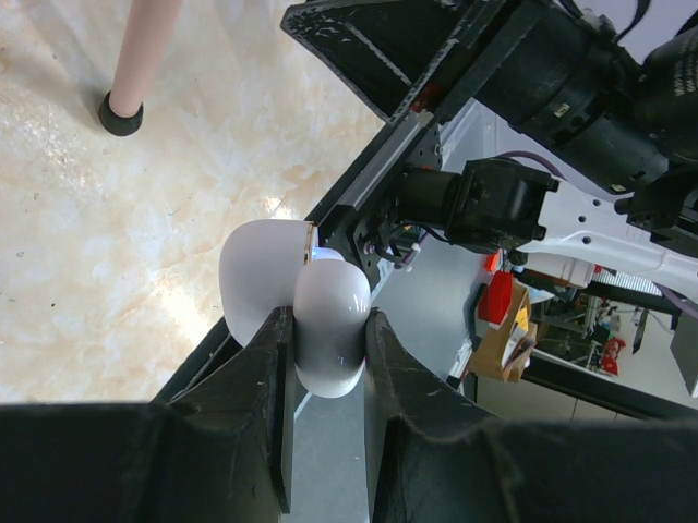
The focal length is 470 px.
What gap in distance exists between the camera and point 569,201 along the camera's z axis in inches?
17.09

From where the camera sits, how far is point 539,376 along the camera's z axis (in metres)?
4.326

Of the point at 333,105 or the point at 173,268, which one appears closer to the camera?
the point at 173,268

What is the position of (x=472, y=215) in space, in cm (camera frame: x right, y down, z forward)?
(11.5, -4.4, 44.7)

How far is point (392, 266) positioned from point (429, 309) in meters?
0.173

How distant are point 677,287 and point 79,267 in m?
0.499

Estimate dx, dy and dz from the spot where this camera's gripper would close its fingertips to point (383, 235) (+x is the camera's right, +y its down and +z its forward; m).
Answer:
(0.042, -0.046, 0.353)

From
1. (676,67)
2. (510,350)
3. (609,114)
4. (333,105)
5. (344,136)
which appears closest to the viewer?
(676,67)

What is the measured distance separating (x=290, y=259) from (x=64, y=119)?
6.21 inches

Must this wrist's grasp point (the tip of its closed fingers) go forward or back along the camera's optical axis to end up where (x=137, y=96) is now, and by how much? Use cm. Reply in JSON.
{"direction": "forward", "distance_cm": 5.1}

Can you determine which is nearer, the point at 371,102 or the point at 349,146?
the point at 371,102

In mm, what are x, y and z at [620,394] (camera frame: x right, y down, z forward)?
(2240, 1107, 3976)

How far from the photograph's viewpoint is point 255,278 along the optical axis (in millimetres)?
143

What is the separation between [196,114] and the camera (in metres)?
0.284

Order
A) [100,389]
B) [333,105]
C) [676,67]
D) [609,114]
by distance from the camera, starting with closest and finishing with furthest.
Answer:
1. [676,67]
2. [609,114]
3. [100,389]
4. [333,105]

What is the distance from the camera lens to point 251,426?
64 mm

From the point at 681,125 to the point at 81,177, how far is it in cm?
27.8

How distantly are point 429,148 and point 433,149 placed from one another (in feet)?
0.044

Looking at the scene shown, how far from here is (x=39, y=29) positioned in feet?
0.659

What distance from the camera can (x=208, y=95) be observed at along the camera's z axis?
28.7cm

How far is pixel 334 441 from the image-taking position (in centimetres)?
54.6

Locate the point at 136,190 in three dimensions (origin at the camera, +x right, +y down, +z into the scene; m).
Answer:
(-0.120, -0.040, 0.261)

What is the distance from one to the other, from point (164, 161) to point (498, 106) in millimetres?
188

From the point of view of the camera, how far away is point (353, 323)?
13.0cm

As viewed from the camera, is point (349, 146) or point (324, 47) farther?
point (349, 146)

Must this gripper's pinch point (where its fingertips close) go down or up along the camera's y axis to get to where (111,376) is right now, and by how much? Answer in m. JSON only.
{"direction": "down", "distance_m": 0.050}

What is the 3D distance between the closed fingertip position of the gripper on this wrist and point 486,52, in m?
0.147
